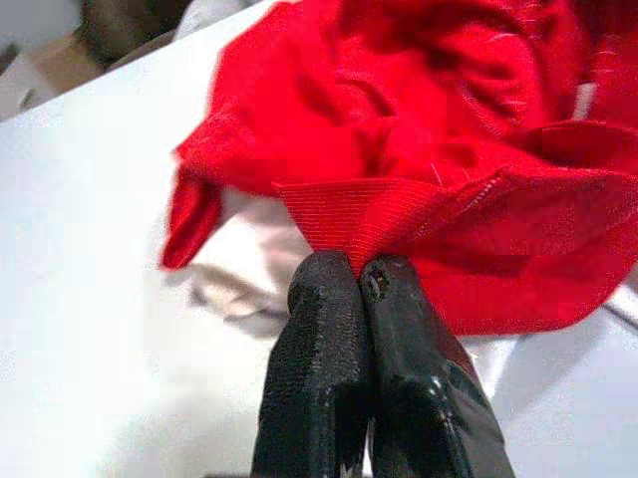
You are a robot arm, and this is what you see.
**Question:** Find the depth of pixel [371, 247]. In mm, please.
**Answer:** 90 millimetres

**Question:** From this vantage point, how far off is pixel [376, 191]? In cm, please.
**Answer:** 9.2 centimetres

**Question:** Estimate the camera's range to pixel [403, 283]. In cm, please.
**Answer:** 7.5 centimetres

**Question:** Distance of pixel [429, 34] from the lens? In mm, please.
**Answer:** 232 millimetres

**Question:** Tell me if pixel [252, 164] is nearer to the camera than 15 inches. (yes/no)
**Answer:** yes

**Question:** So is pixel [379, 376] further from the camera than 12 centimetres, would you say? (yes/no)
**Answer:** no

